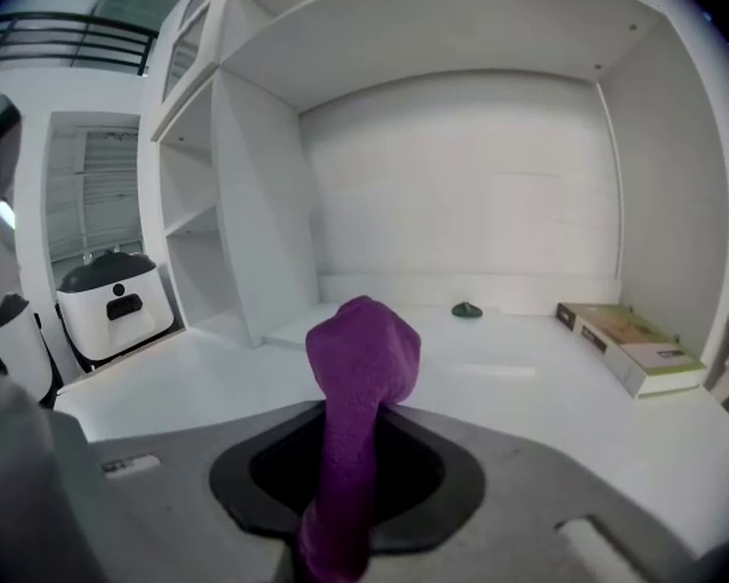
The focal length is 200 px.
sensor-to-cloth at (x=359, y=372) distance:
10 cm
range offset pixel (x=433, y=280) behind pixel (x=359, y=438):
31 cm
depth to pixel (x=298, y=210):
40 cm
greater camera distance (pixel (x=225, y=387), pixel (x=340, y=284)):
pixel (x=340, y=284)
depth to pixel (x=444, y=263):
39 cm
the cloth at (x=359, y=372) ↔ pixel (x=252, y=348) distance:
28 cm
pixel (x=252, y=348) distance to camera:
30 cm
